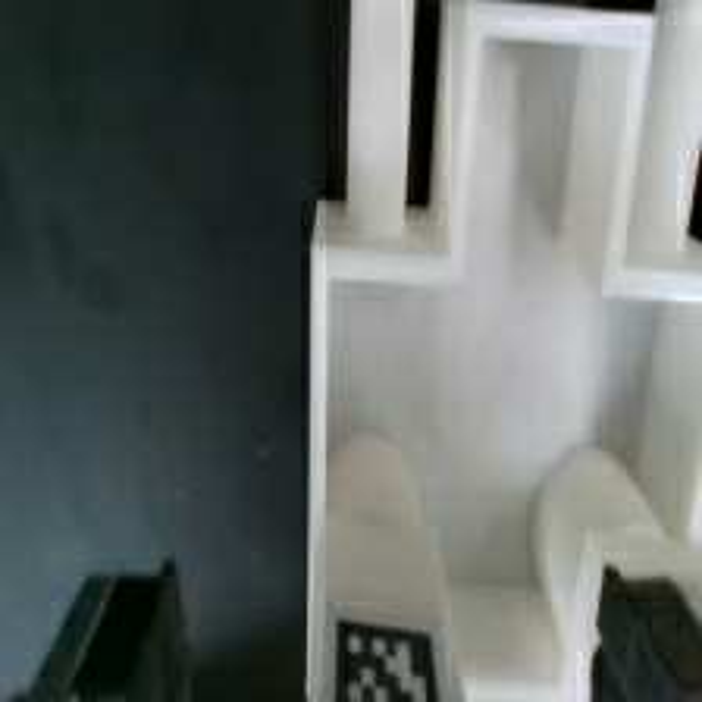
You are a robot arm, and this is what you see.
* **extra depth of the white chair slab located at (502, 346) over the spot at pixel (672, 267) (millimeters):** 28
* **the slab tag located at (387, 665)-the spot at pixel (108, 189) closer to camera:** slab tag located at (387, 665)
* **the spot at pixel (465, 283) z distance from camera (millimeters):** 141
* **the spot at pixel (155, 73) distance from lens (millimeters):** 131
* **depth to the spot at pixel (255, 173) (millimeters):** 137
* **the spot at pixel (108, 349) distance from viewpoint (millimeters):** 147
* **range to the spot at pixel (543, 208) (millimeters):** 137
